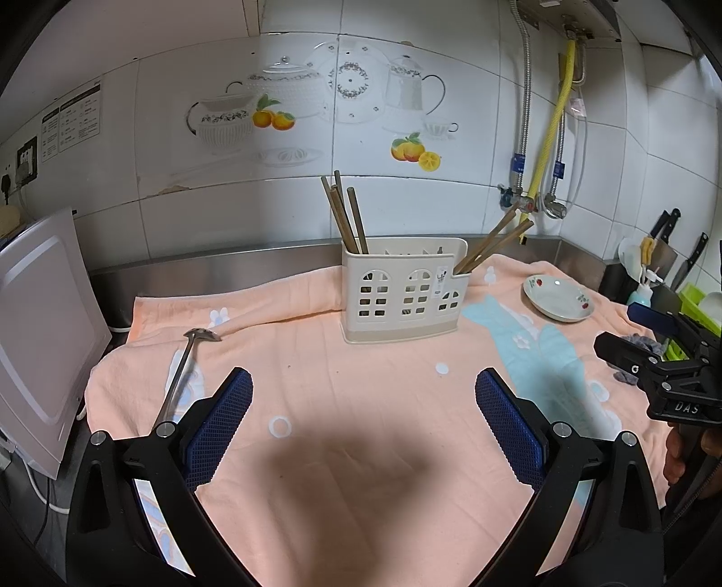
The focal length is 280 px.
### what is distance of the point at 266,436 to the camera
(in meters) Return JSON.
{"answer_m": 0.256}

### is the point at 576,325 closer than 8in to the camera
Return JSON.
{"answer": false}

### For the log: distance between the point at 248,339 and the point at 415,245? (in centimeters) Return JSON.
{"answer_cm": 28.7}

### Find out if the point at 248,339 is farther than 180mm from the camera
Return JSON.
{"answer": true}

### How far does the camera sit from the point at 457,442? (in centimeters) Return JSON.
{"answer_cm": 26.2}

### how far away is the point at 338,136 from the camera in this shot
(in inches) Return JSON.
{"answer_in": 15.1}

